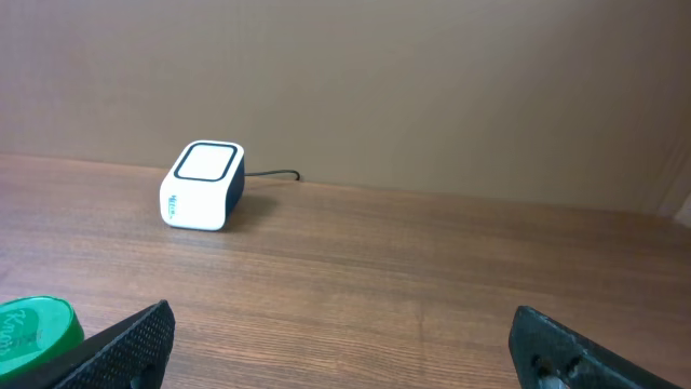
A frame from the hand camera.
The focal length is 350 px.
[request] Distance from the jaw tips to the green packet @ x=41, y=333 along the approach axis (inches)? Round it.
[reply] about 3 inches
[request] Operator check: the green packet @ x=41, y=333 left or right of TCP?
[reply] left
